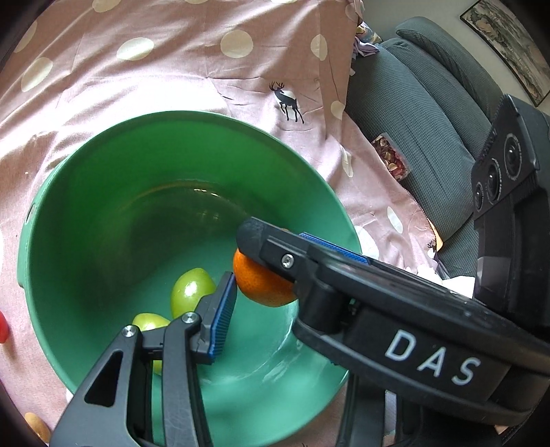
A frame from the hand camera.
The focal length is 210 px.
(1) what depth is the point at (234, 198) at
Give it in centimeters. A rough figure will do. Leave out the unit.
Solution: 19
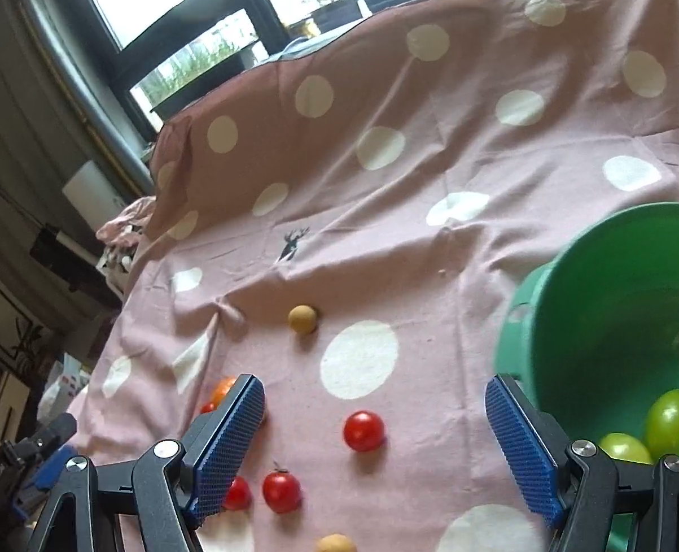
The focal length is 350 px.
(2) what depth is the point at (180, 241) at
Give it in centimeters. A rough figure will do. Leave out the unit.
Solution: 59
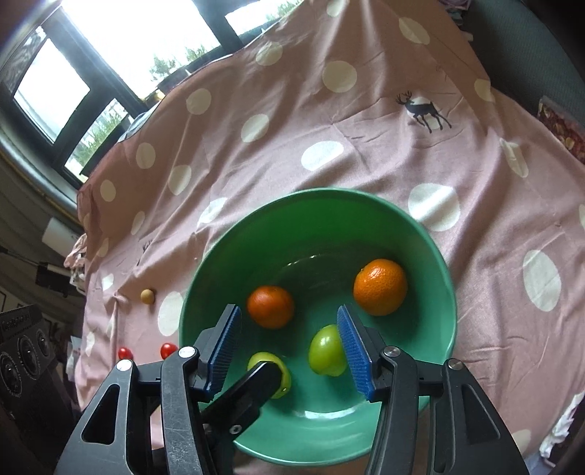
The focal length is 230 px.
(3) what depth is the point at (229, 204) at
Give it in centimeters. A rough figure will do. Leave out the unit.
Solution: 34
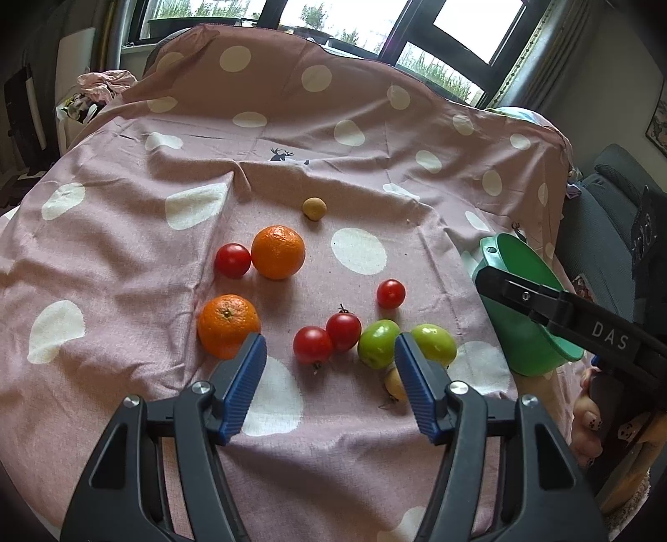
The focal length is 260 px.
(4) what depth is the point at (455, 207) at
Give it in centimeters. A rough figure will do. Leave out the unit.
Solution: 47
